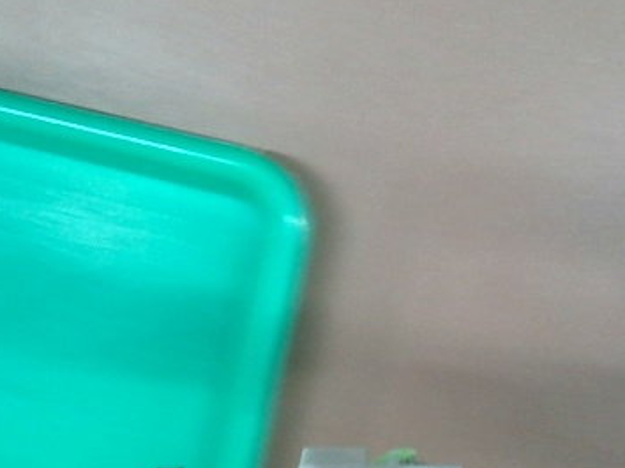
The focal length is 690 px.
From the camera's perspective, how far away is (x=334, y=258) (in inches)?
11.01

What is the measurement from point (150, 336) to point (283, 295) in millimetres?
70

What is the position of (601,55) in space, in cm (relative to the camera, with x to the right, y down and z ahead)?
(11.0, -6.8, 25.6)

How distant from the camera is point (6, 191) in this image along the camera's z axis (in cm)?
29.3

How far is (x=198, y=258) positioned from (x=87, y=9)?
10.7cm

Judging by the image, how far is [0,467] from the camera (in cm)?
31.2

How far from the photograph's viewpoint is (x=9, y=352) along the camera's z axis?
0.303 metres

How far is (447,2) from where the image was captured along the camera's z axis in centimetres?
26.1

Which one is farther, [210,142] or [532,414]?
[532,414]

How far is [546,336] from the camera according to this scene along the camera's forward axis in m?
0.273

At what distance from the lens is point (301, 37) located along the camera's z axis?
270mm

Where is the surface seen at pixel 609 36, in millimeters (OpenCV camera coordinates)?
(113, -75, 255)

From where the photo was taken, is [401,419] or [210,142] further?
[401,419]

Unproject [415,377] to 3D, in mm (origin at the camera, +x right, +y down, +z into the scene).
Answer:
(43, 60, 282)

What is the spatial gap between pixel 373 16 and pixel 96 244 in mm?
145

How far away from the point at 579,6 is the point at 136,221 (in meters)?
0.193

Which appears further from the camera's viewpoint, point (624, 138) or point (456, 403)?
point (456, 403)

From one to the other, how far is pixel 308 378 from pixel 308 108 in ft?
0.366

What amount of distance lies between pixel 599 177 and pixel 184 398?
0.637 feet

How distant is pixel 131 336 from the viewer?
295mm

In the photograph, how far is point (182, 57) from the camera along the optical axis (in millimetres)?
277
